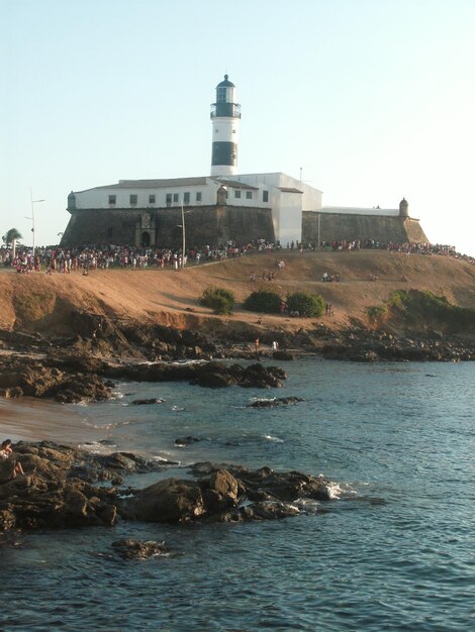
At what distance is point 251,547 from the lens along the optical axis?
18.2 metres

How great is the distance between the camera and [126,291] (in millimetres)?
61344

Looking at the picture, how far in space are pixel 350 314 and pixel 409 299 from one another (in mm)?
8374

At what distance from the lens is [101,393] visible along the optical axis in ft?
122

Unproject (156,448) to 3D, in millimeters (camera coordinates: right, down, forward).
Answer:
(-2479, 4050, 27078)

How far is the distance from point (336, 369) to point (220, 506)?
3290 centimetres

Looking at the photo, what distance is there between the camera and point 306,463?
25.8 m

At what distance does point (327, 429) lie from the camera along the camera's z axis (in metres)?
32.1

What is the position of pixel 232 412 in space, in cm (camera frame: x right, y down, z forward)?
(-18, 381, 3509)

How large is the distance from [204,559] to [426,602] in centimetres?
428

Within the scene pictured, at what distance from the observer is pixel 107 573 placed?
53.2 feet

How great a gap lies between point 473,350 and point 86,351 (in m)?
31.9

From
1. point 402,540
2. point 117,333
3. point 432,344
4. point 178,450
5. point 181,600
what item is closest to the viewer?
point 181,600

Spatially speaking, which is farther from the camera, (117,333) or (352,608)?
(117,333)

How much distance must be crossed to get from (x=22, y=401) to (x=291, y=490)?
15328mm

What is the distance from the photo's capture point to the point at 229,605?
15.2 meters

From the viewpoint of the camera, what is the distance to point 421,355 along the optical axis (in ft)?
201

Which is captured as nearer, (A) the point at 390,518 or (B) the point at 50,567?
(B) the point at 50,567

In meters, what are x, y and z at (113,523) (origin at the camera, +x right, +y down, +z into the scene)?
(-2.63, 4.40, 18.84)

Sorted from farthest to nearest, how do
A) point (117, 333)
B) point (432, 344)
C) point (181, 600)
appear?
point (432, 344) → point (117, 333) → point (181, 600)

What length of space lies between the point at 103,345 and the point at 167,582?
34683 millimetres

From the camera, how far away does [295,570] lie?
17.1 metres

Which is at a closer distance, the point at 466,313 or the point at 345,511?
the point at 345,511
